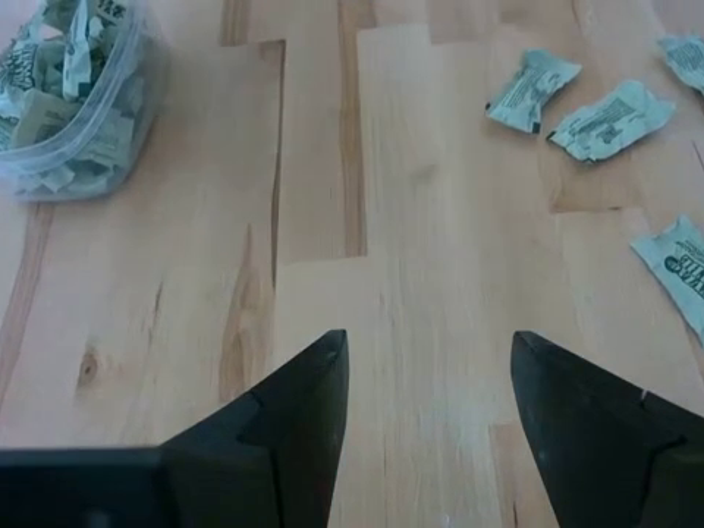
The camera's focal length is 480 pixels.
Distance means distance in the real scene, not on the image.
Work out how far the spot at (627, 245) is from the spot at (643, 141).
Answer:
6.1 cm
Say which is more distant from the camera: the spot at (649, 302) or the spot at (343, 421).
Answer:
the spot at (649, 302)
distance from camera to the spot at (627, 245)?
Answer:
20.4 cm
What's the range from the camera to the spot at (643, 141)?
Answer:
22.6 cm
